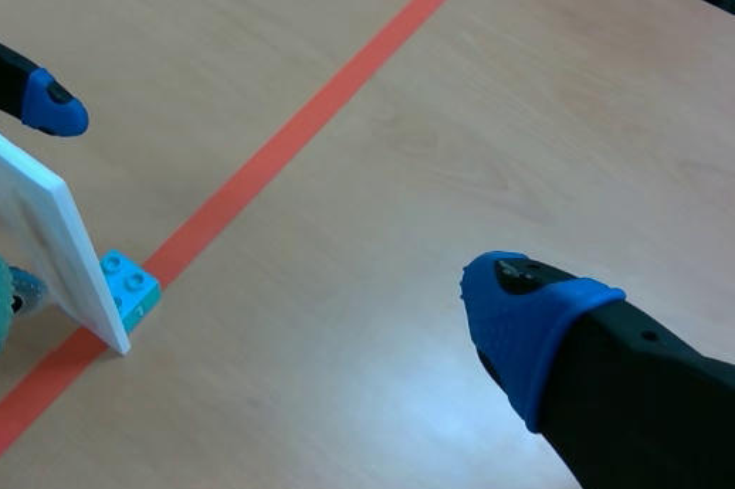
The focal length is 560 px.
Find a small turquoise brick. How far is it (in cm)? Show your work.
Location: (134, 288)
Endpoints: (120, 253), (144, 313)
Span in pixels = √((144 - 120)² + (313 - 253)²) = 65 px
Real span ≈ 3.4 cm
Distance = focal length · real span / span in pixels = 560 · 3.4 / 65 = 29.3 cm
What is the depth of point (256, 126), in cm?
36.4
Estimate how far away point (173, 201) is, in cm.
33.3
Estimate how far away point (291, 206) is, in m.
0.339
